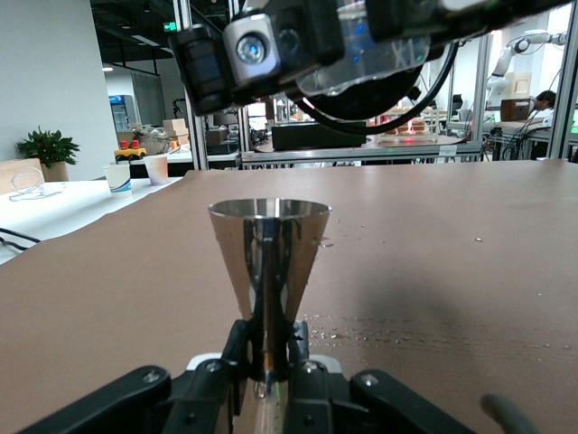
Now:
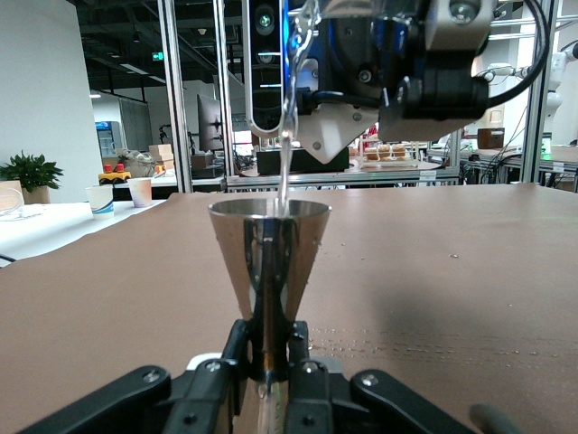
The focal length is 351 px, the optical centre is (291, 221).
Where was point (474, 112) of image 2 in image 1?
moved
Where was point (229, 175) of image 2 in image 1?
[244, 151]
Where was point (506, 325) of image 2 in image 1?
[535, 315]
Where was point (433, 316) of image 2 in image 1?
[458, 305]
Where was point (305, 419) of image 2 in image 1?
on the gripper
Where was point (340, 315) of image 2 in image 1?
[362, 302]
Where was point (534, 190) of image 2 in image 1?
[562, 167]
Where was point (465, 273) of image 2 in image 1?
[490, 258]
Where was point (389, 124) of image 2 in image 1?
moved
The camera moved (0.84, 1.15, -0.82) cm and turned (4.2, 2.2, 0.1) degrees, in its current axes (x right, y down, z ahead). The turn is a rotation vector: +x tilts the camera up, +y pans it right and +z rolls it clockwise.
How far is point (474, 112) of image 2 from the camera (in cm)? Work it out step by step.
Match in image 1: it moved, so can't triangulate
Depth by eye ~ 17.9 cm
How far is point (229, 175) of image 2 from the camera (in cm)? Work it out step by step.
Match in image 1: (244, 151)
Lens distortion: small
With the camera's turn undone = (244, 151) rotated by (-4.2, -2.2, -0.1) degrees = (231, 177)
Shift in x = 231 - 229 = 2 px, too small to triangulate
Depth by eye ~ 180.3 cm
